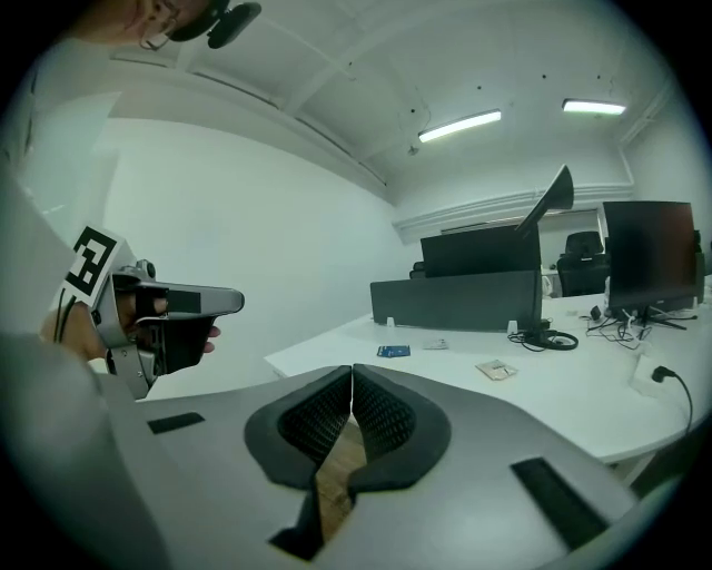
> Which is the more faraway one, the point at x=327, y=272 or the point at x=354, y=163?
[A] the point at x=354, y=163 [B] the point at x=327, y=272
A
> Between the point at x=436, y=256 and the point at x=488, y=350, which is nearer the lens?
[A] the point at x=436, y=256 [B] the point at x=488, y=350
B
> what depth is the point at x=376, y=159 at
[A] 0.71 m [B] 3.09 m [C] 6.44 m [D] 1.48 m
B
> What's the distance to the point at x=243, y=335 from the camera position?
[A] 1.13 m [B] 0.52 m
A
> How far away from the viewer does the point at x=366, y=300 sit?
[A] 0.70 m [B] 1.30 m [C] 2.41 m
C
